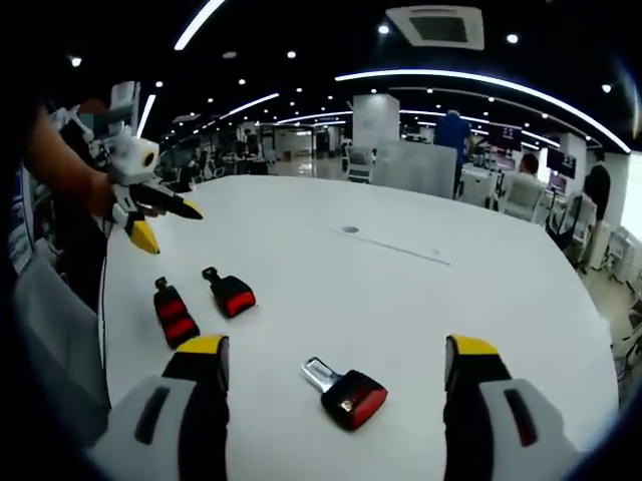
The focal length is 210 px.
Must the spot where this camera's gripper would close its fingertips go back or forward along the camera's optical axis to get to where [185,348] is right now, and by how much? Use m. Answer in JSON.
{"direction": "back", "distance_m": 0.042}

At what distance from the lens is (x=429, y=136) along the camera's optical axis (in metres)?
5.031

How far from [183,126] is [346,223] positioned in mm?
6640

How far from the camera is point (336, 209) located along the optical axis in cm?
69.3

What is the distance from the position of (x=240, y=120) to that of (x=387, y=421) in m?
6.950

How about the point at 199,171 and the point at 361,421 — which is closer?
the point at 361,421

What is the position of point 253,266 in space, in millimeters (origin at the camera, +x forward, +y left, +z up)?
(389, 145, -40)

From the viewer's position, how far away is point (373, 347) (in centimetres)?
22.9

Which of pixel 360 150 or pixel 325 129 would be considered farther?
pixel 325 129

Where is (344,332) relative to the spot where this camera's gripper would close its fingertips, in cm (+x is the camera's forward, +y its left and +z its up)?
(12.7, -1.7, -4.9)

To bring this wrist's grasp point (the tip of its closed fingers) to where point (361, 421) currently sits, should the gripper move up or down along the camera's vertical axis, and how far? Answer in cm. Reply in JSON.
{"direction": "down", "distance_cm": 9.0}

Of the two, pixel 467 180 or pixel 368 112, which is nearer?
pixel 467 180

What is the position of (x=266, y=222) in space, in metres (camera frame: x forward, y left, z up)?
(0.596, 0.180, 0.065)

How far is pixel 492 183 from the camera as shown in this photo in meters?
1.879

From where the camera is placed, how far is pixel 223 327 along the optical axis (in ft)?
0.817

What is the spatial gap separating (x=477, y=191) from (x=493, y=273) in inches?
89.82

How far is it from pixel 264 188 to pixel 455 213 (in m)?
0.908

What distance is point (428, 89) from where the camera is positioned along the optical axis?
3.556 meters

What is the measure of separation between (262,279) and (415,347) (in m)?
0.266

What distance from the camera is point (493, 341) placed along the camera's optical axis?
0.675ft

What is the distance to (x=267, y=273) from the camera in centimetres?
37.1

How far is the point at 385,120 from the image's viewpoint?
13.586 ft

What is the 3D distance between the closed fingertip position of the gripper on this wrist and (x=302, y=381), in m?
0.108

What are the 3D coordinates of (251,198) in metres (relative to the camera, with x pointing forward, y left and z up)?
(0.875, 0.340, 0.205)

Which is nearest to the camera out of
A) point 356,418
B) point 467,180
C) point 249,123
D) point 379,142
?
point 356,418

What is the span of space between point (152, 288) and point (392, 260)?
491 millimetres

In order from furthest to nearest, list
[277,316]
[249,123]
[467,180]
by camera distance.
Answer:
[249,123], [467,180], [277,316]
